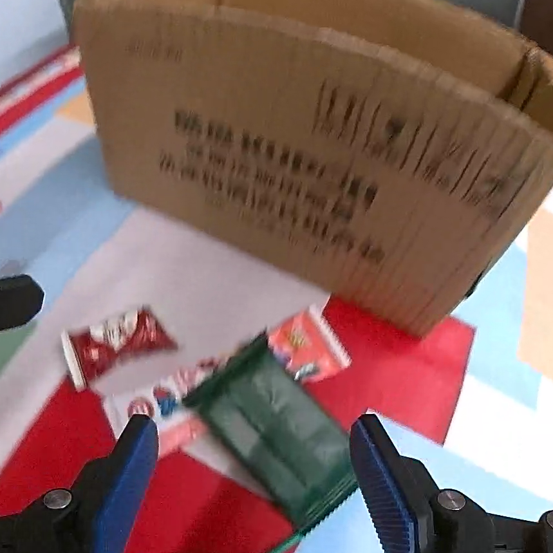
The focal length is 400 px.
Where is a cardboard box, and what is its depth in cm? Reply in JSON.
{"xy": [371, 137], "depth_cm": 13.3}
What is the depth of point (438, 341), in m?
0.224
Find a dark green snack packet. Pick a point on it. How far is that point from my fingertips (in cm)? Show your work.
Where the fingertips would meet: at (257, 424), depth ~ 12.9 cm
Dark green snack packet: at (253, 404), depth ~ 17.9 cm
Ahead = object depth - fingertip depth = 17.9 - 12.9 = 5.0 cm
Right of the fingertips ~ -0.1 cm
Down from the fingertips ~ 0.5 cm
Distance = sqrt(ahead**2 + right**2 + down**2) = sqrt(5.0**2 + (-0.1)**2 + 0.5**2) = 5.0 cm
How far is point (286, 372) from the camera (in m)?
0.187
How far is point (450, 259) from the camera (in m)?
0.159
